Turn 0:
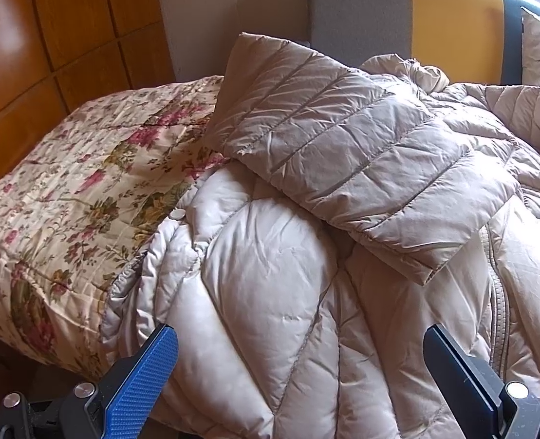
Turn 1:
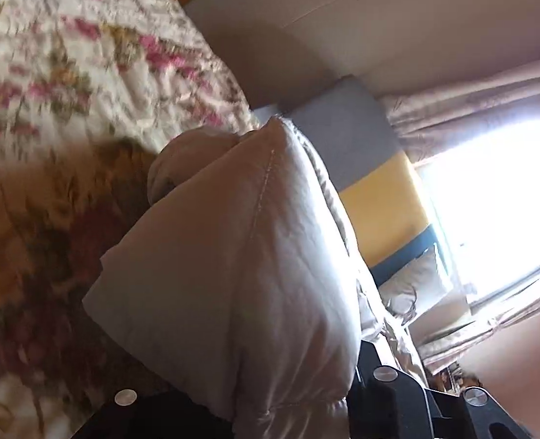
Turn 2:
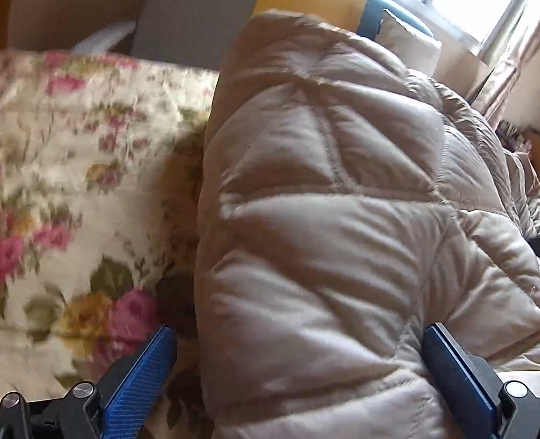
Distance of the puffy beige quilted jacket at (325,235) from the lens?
11.2 cm
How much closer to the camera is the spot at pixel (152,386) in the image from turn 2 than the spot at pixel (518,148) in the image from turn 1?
122.9 cm
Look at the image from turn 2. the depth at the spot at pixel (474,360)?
7.4 cm
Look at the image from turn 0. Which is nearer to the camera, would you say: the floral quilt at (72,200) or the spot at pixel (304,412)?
the spot at pixel (304,412)
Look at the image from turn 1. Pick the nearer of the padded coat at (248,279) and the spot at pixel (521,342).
the padded coat at (248,279)
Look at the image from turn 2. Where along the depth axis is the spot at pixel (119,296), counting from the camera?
14.6 cm
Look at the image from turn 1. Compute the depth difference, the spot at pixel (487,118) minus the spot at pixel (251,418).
105.9 cm
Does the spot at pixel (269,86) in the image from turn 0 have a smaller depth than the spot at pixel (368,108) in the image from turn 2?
no
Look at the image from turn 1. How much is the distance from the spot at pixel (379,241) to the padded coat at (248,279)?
130.8 cm
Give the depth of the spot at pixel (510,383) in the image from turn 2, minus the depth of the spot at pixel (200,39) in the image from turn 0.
-127.4 cm
